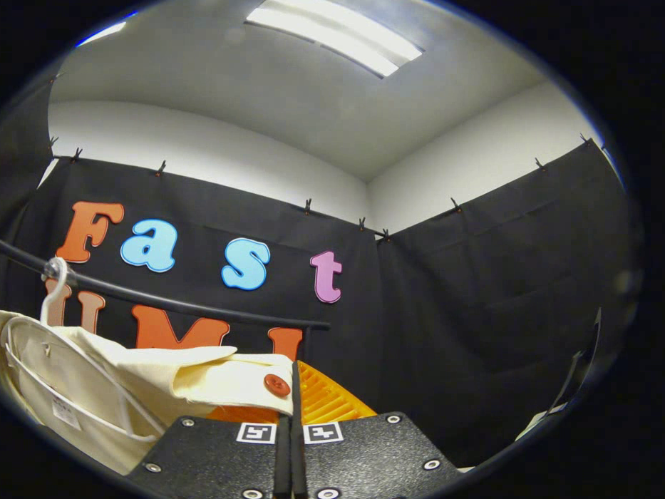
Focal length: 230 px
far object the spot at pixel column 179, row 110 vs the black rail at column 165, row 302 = The spot at pixel column 179, row 110
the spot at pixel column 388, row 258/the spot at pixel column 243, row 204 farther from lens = The spot at pixel column 388, row 258
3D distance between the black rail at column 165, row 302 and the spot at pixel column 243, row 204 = 90.5 centimetres
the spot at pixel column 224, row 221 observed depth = 94.3 centimetres
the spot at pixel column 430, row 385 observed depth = 82.2 centimetres
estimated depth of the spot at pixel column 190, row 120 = 141.0 centimetres
